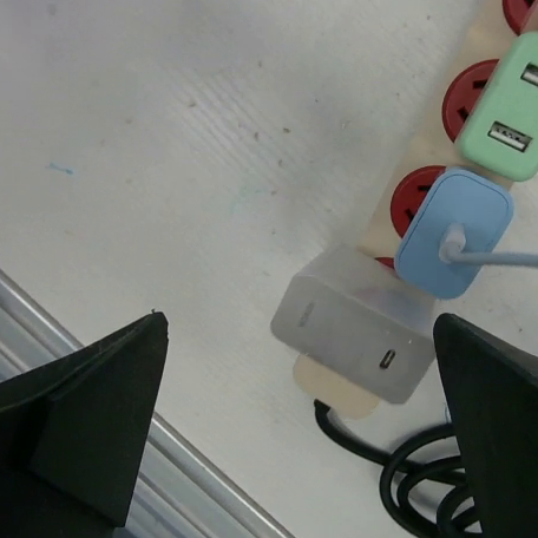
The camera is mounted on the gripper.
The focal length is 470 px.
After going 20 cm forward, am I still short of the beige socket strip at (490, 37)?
No.
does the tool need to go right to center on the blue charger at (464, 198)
Yes.
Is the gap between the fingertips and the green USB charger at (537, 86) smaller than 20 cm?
Yes.
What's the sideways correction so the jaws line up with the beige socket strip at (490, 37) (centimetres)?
The sideways correction needed to align the end effector with the beige socket strip at (490, 37) is 7.3 cm to the right.
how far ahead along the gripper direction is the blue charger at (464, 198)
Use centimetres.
For the fingertips to be even with the blue charger at (464, 198), the arm must advance 3.3 cm.
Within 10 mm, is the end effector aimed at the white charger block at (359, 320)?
No.
